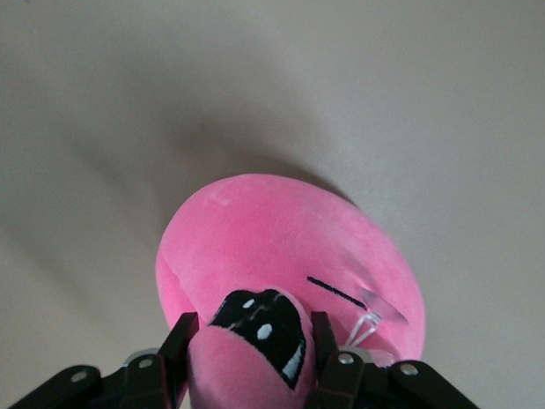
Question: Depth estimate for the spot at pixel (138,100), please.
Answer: Looks like 26.9 cm.

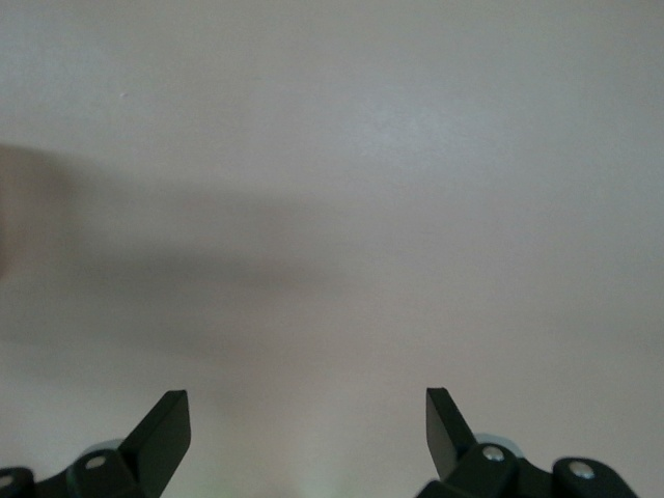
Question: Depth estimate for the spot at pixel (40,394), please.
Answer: Looks like 57.5 cm.

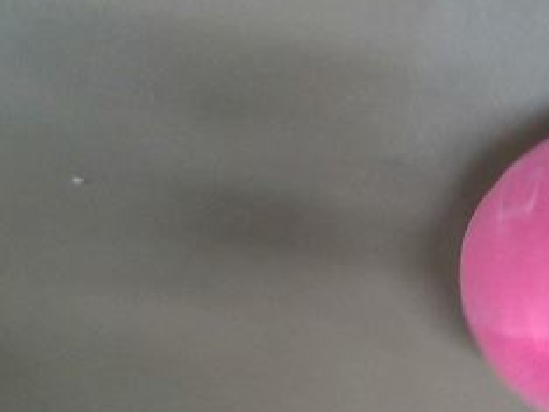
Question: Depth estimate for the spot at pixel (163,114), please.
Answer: Looks like 35.5 cm.

